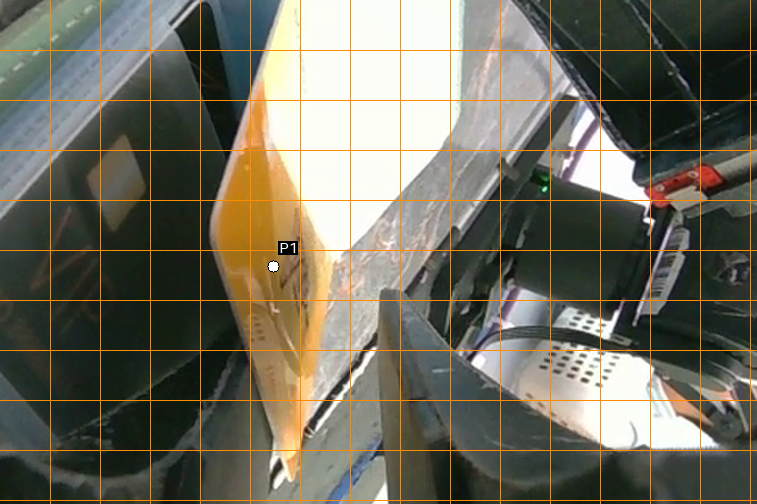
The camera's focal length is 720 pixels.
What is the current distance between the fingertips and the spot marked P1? 0.044 m
